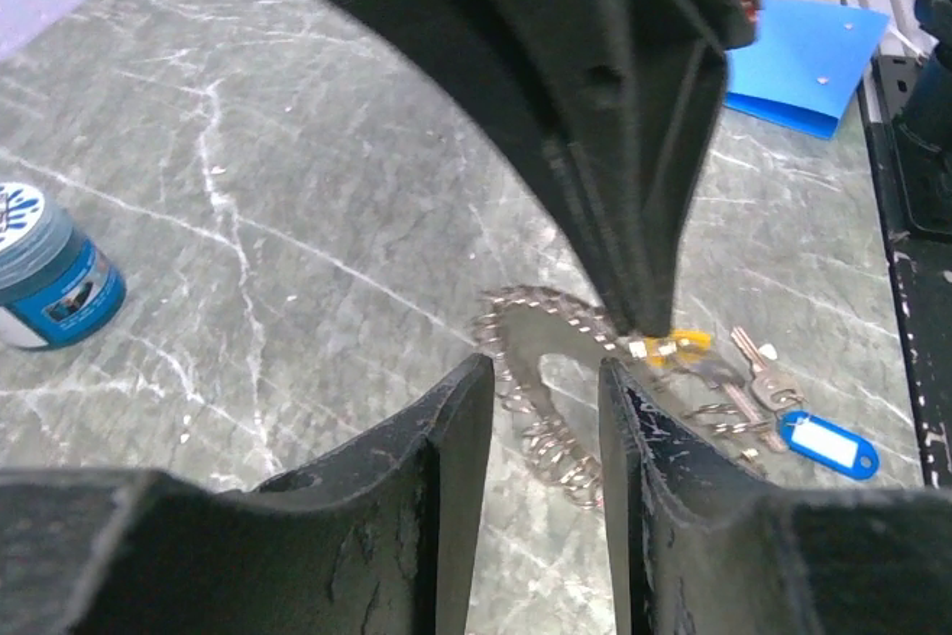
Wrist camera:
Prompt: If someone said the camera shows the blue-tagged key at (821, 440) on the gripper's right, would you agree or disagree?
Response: Agree.

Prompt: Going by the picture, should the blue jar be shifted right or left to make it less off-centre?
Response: Right.

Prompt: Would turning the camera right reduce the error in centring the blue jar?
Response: No.

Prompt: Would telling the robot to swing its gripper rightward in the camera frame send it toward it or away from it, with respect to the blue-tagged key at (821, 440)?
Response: Toward it.

